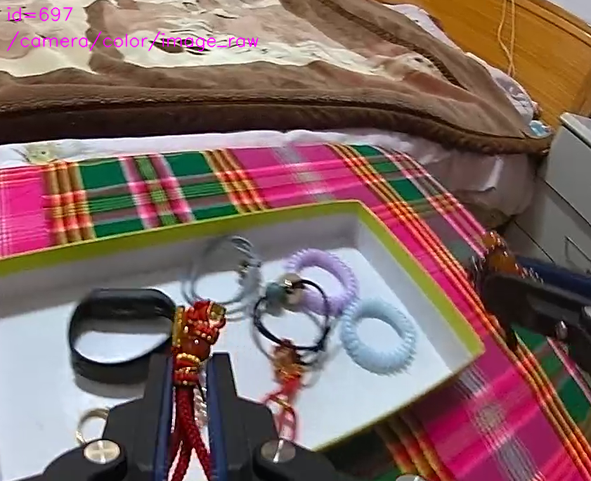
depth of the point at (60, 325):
21.3 centimetres
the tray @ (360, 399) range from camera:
23.8 centimetres
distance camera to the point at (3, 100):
39.0 centimetres
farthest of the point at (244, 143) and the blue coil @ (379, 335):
The point at (244, 143)
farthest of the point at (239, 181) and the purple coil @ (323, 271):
The point at (239, 181)
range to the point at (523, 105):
112.9 centimetres
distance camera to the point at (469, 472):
22.0 centimetres
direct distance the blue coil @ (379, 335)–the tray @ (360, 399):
5.4 centimetres
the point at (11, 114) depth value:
39.1 centimetres
